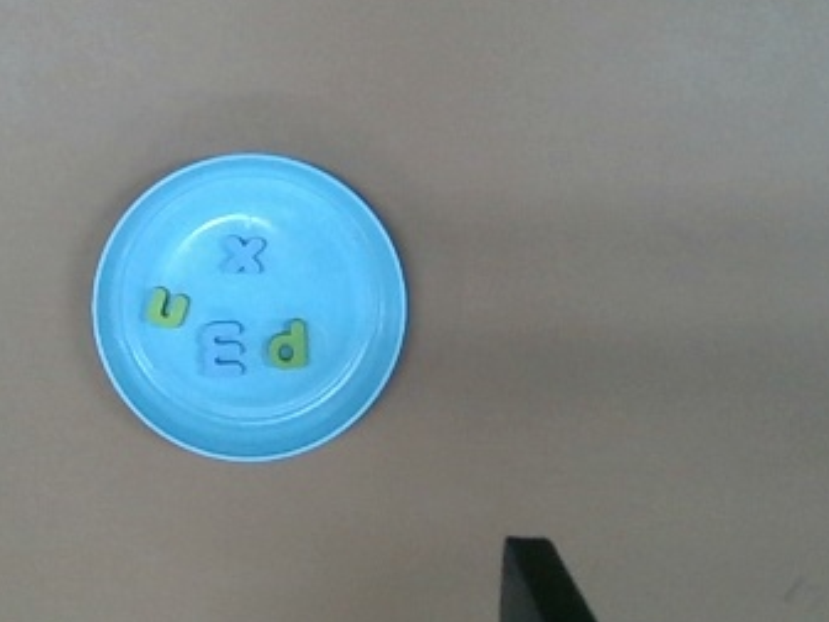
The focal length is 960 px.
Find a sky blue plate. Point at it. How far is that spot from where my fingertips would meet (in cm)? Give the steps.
Where the fingertips would meet: pixel (219, 591), depth ≈ 16.4 cm
Sky blue plate: pixel (358, 381), depth ≈ 62.6 cm
Forward = object depth − fingertip depth = 62.6 − 16.4 = 46.2 cm
Right of the fingertips ≈ 6.2 cm
Down from the fingertips ≈ 3.7 cm
Distance = √(forward² + right² + down²) = √(46.2² + 6.2² + 3.7²) = 46.8 cm
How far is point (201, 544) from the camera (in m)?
0.65
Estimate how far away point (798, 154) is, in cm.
63.1
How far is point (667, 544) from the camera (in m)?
0.66
